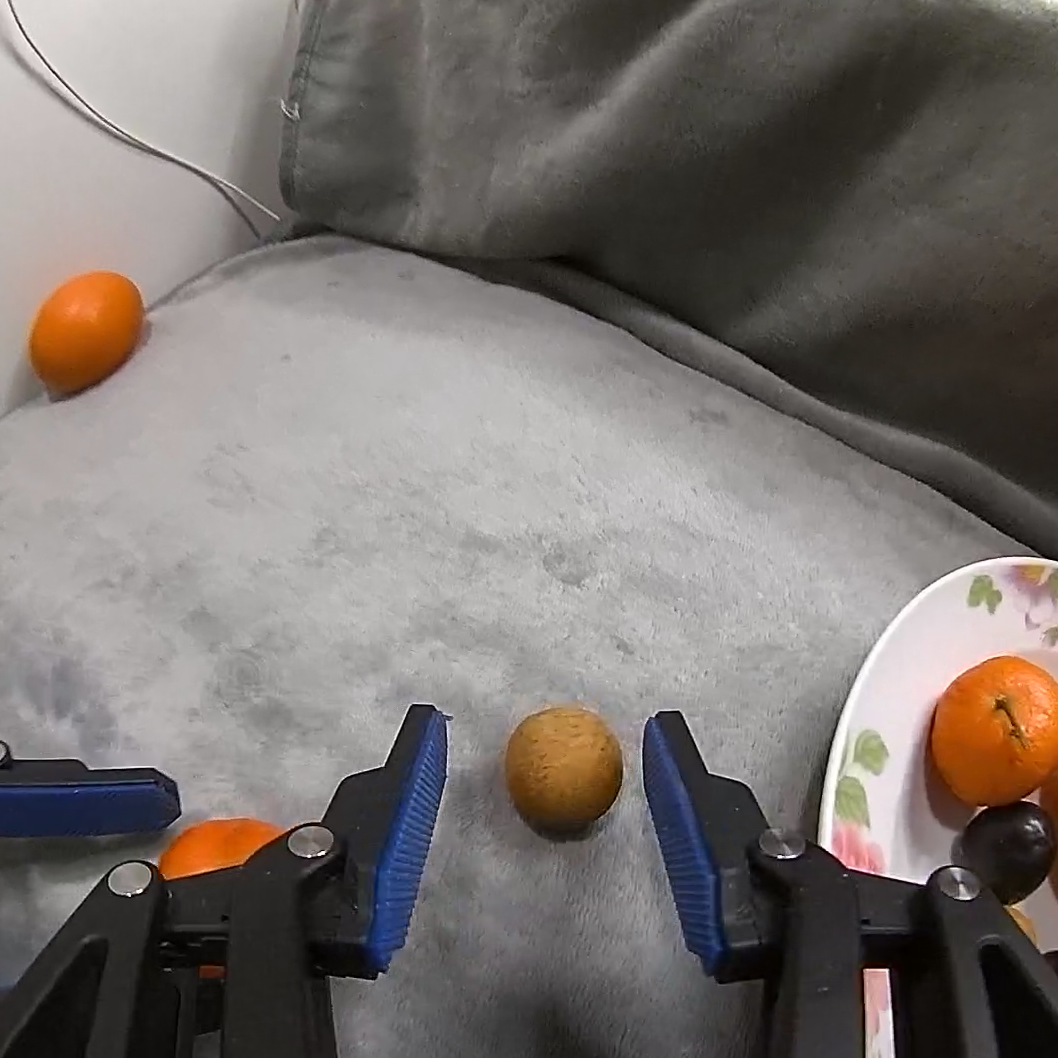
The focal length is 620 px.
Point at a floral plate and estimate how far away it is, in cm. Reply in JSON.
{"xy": [885, 699], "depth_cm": 12.6}
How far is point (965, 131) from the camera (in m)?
0.123
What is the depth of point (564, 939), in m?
0.121
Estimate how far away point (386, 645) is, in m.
0.170
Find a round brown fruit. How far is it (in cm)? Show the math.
Location: (562, 766)
Endpoints: (504, 772), (623, 772)
Span in the image = 623 - 504 = 119 px
True span ~ 2.6 cm
Depth = focal length * true span / span in the image = 620 * 2.6 / 119 = 13.5 cm
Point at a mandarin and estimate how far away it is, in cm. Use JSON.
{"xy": [1002, 729], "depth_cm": 10.6}
